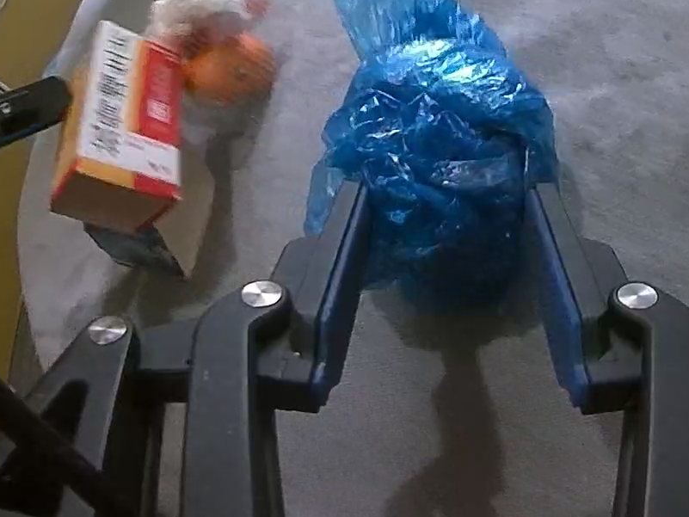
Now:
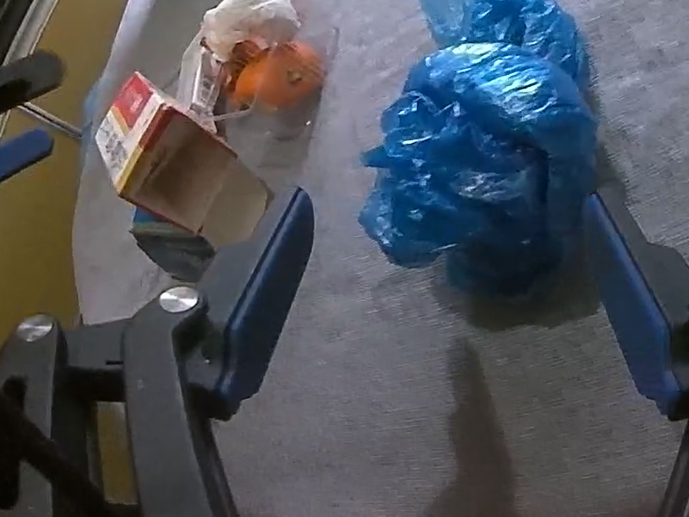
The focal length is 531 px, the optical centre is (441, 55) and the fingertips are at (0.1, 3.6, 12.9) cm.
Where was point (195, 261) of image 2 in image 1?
[143, 249]
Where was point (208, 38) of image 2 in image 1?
[156, 28]
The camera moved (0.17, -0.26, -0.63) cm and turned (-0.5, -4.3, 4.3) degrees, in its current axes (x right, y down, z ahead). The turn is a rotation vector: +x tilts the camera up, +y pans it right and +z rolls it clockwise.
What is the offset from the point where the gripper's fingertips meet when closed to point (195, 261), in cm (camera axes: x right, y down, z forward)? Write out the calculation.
In image 1: (143, 249)
Lens distortion: too large to triangulate
Depth ≈ 24.6 cm
Right of the camera ≈ -13.1 cm
Down from the camera ≈ 11.0 cm
From the fingertips = (right, down, depth) - fingertips = (-13.1, 11.0, 24.6) - (0.1, 3.6, 12.9) = (-13.2, 7.4, 11.7) cm
Is that point where the fingertips would close? no
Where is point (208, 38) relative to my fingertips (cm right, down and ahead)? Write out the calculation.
In image 1: (156, 28)
Lens distortion: too large to triangulate
Depth ≈ 26.7 cm
Right of the camera ≈ -12.6 cm
Down from the camera ≈ -0.9 cm
From the fingertips = (right, down, depth) - fingertips = (-12.6, -0.9, 26.7) - (0.1, 3.6, 12.9) = (-12.7, -4.5, 13.8) cm
Is that point where the fingertips would close? no
